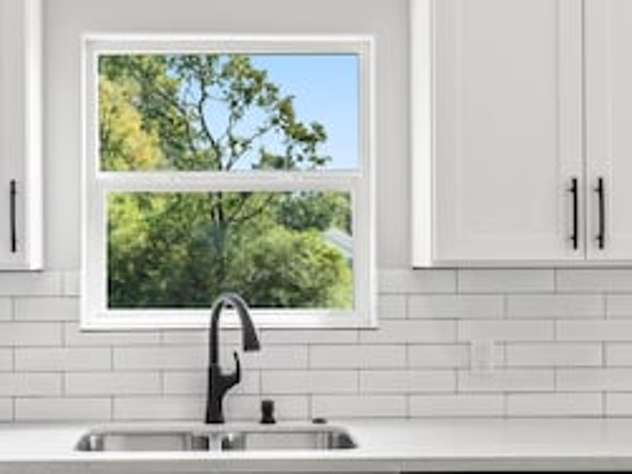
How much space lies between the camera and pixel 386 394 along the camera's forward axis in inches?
127

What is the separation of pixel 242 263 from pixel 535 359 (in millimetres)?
859

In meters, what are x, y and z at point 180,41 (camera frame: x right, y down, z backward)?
(-0.39, -0.55, -3.25)

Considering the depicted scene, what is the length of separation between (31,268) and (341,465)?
931mm

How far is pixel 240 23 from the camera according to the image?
10.6 feet

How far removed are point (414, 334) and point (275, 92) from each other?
0.79 m

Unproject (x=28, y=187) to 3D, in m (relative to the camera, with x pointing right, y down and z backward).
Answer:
(-0.72, -0.12, -2.85)

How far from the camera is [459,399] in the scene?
325 centimetres

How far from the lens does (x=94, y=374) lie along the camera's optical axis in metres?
3.13

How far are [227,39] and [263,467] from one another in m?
1.26

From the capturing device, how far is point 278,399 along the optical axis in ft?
10.5

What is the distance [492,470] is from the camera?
2.65 meters

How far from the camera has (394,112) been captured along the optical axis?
3.26 m

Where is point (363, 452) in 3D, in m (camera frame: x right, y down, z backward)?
(0.11, 0.49, -2.66)

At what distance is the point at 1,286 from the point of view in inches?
122

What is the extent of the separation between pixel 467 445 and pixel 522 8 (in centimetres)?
109

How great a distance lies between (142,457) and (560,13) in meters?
1.50

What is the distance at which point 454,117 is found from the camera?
9.68ft
